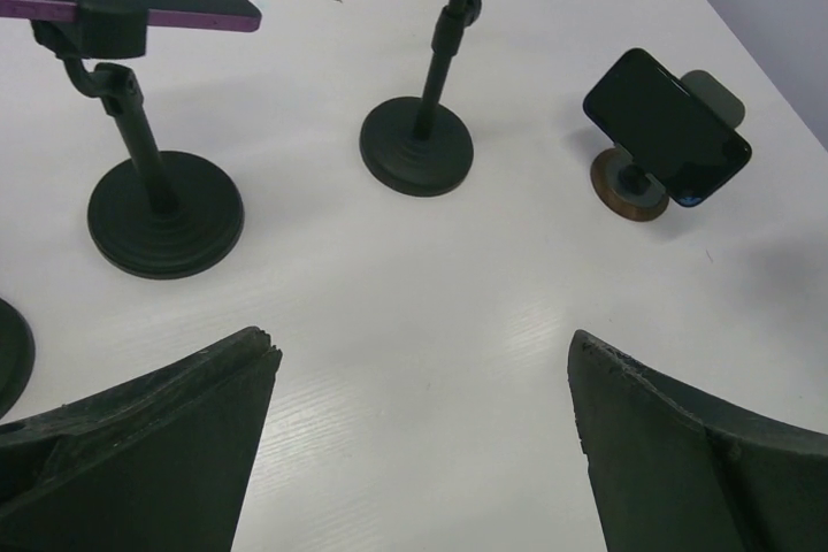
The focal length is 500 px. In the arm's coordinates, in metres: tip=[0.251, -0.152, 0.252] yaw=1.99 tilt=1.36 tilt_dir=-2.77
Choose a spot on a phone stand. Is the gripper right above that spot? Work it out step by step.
Phone stand: pixel (415, 138)
Going straight down, the gripper lands at: (349, 450)
Error right in the picture ≈ 0.037 m
Error up in the picture ≈ 0.281 m
Picture right, in the arm's axes = (cos(yaw), sin(yaw)) = (cos(1.99), sin(1.99)) = (-0.407, 0.913)
Picture up, in the arm's axes = (-sin(yaw), cos(yaw)) = (-0.913, -0.407)
Move = error right × picture right + error up × picture up = 0.037 × (-0.407, 0.913) + 0.281 × (-0.913, -0.407) = (-0.272, -0.081) m
Target = tip + move = (0.251, -0.152) + (-0.272, -0.081) = (-0.021, -0.233) m
Distance to move = √((-0.272)² + (-0.081)²) = 0.284 m
Lined up (within 0.02 m)? 0.284 ≥ 0.02, so no
